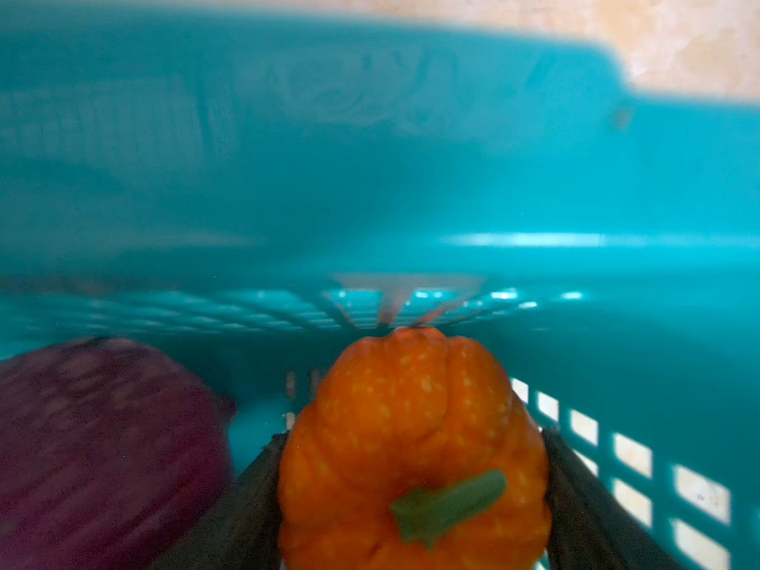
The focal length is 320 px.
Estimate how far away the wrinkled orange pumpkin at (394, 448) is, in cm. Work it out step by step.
Actual span ≈ 6.4 cm
Edge pixels: (285, 448), (544, 448)
Apparent span = 544 − 285 = 259 px
Depth = focal length × actual span ÷ apparent span = 320 × 6.4 ÷ 259 = 7.9 cm
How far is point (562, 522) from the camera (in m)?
0.078
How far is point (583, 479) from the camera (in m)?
0.073
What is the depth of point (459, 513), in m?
0.069
